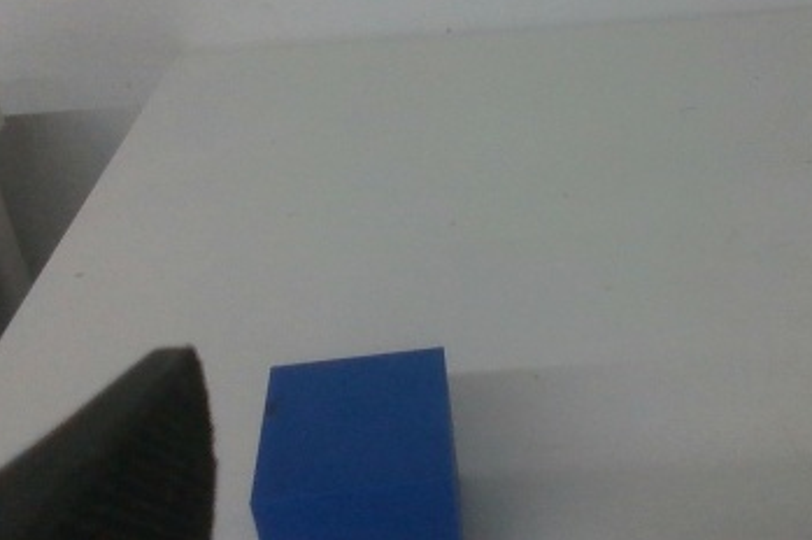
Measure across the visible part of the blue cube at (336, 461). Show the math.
Real size ≈ 5.2 cm
Edges: (256, 467), (455, 453)
Size in pixels = sqrt((455 - 256)^2 + (467 - 453)^2) = 199 px
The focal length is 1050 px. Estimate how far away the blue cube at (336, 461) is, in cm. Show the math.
Depth = focal length * real size / size in pixels = 1050 * 5.2 / 199 = 27.4 cm
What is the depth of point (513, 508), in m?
0.324
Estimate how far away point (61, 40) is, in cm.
66.4
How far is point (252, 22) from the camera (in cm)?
65.7
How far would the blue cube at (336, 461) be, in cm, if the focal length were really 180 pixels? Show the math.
Depth = focal length * real size / size in pixels = 180 * 5.2 / 199 = 4.7 cm
